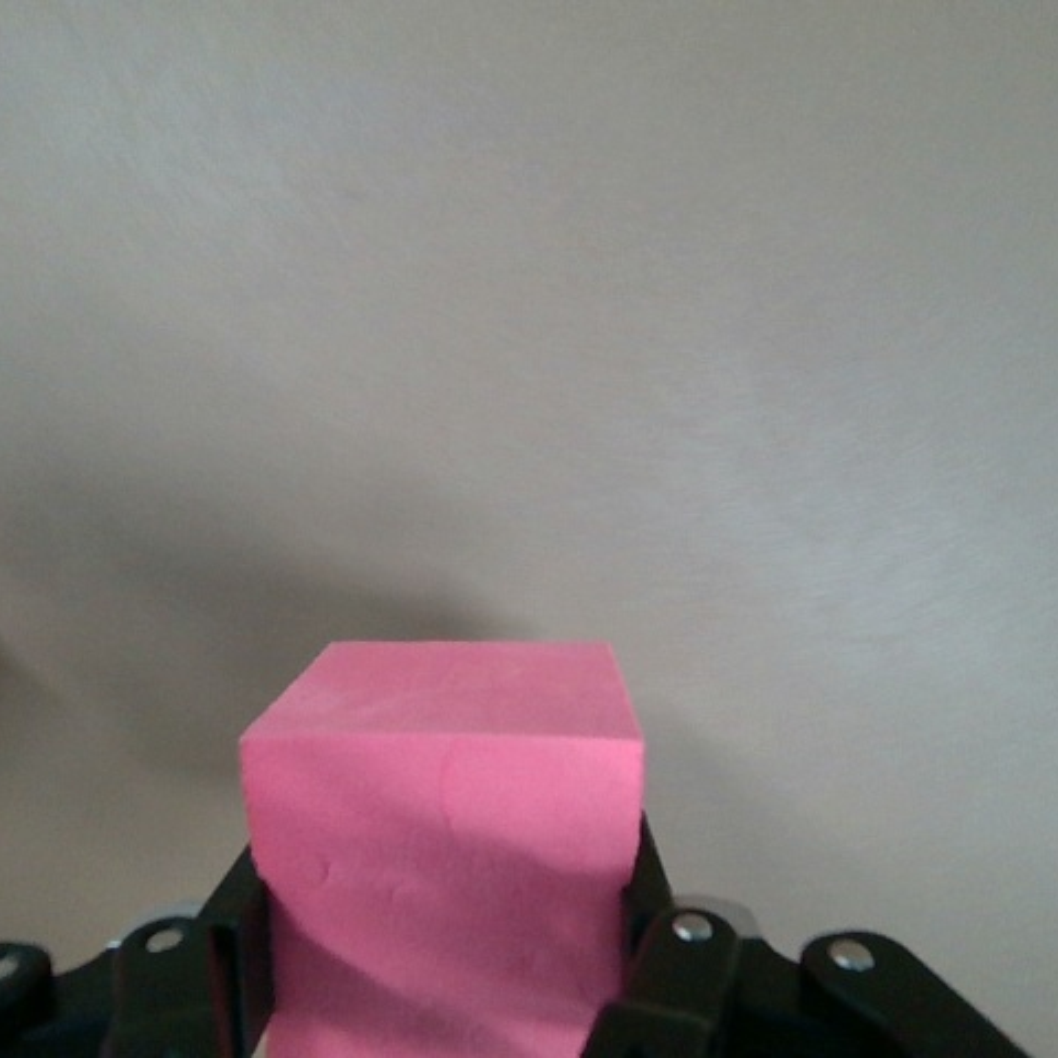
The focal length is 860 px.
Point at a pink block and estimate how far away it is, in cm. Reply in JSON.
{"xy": [446, 792], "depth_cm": 12.2}
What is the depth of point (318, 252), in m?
0.236
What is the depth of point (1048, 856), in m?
0.242
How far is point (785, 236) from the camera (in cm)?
23.5
